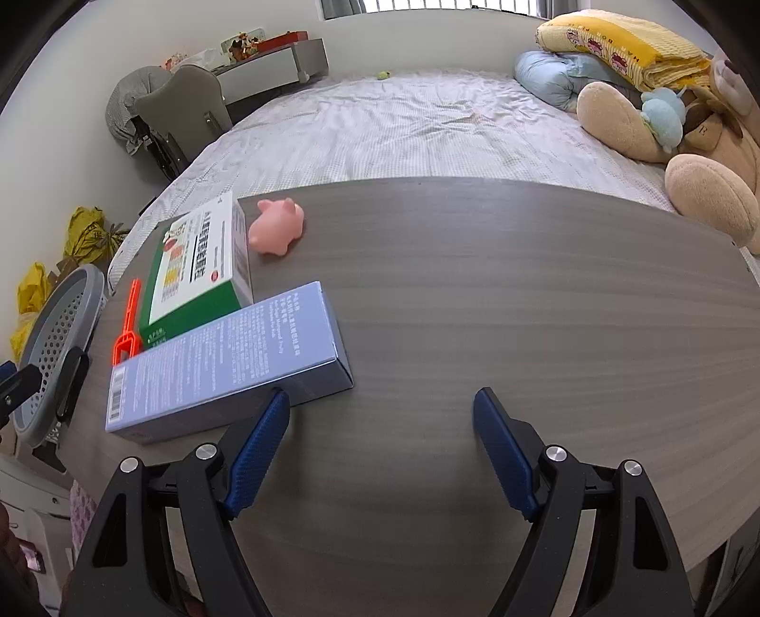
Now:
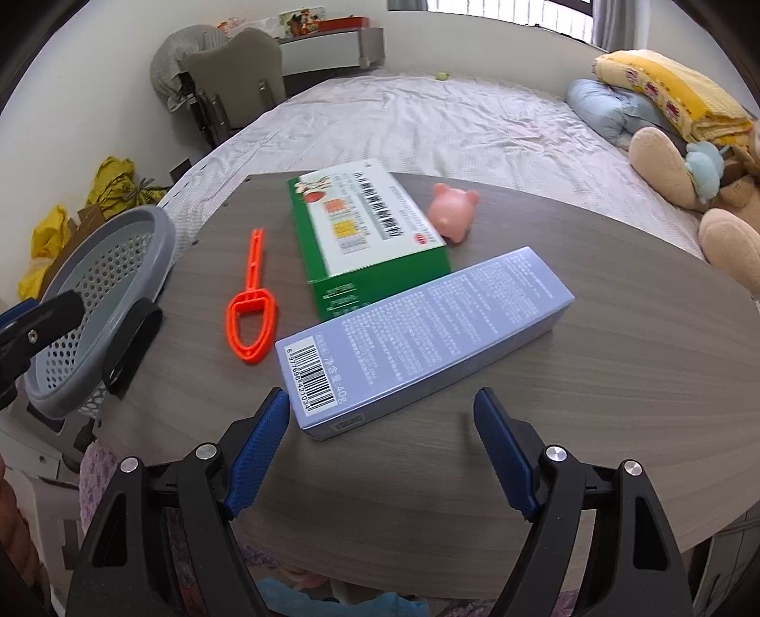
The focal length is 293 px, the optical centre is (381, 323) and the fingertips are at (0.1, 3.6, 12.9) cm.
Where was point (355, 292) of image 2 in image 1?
[165, 335]
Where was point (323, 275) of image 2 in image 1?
[147, 322]
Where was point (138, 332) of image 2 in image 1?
[75, 374]
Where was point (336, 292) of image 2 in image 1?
[154, 336]
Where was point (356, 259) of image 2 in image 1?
[167, 305]
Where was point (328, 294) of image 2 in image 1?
[150, 339]
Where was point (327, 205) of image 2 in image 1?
[172, 253]
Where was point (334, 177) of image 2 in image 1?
[190, 221]
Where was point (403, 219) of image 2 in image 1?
[213, 257]
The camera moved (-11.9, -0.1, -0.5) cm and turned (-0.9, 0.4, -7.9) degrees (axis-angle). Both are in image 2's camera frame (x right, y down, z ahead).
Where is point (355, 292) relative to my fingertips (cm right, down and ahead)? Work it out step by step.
Match in image 1: (165, 335)
Lens distortion: too large to triangulate
Estimated depth ≈ 15.3 cm
Right of the camera = (x - centre x) · depth / focal length = (355 - 381) · 15.3 / 293 = -1.4 cm
Down from the camera = (y - centre y) · depth / focal length = (292 - 323) · 15.3 / 293 = -1.6 cm
From the fingertips = (right, down, depth) - fingertips = (-1.4, -1.6, 15.3) - (0.1, 3.6, 12.9) = (-1.5, -5.2, 2.4) cm
Between the fingers? no
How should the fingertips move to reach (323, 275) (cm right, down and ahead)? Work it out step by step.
Match in image 1: (147, 322)
Lens distortion: too large to triangulate
Estimated depth ≈ 15.0 cm
Right of the camera = (x - centre x) · depth / focal length = (323 - 381) · 15.0 / 293 = -3.0 cm
Down from the camera = (y - centre y) · depth / focal length = (275 - 323) · 15.0 / 293 = -2.5 cm
From the fingertips = (right, down, depth) - fingertips = (-3.0, -2.5, 15.0) - (0.1, 3.6, 12.9) = (-3.1, -6.1, 2.1) cm
Between the fingers? no
